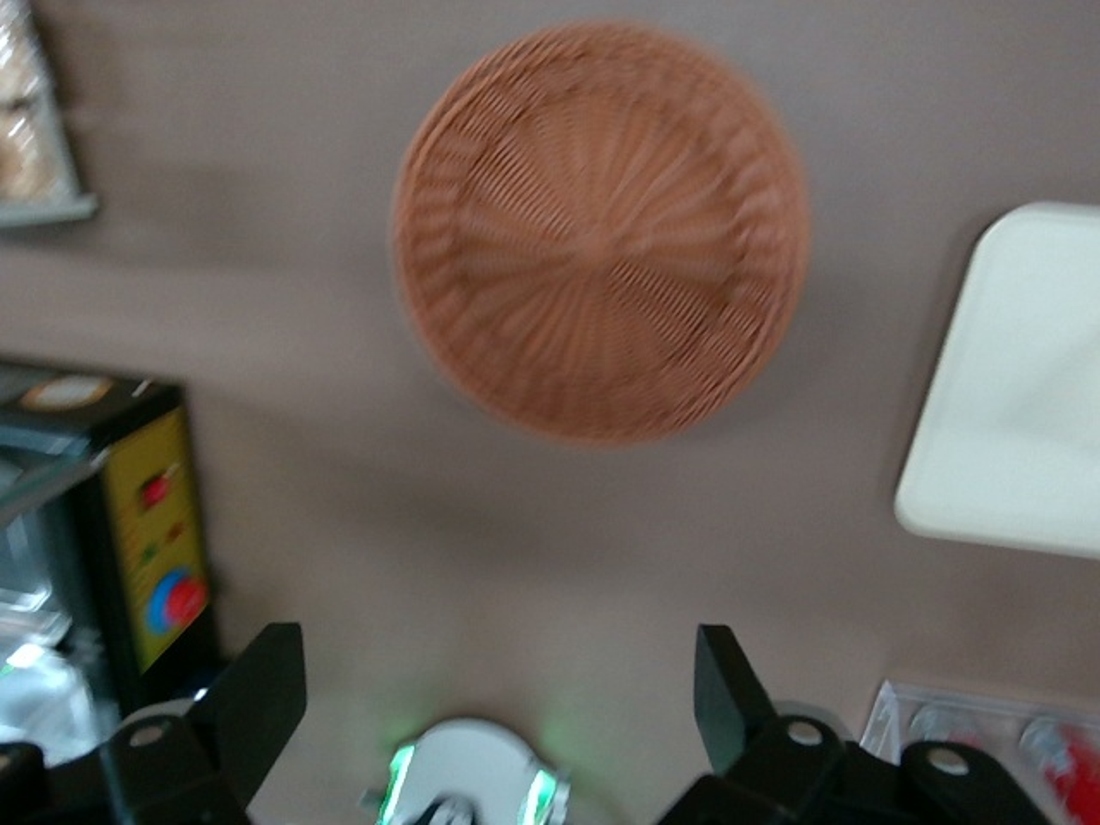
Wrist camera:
Query: Would a ruler show the empty basket seen at (602, 232) as wider than 10cm? True or false?
Result: true
Query: distance from camera to the black box seen at (146, 535)? In cm, please.
Result: 59.3
Query: Let me check the distance from the black box seen at (146, 535) to the tray seen at (1032, 396). In cm, please.
Result: 75.1
Query: From where this photo was taken, how far away is the tray seen at (1032, 396)? In cm, please.
Result: 51.5
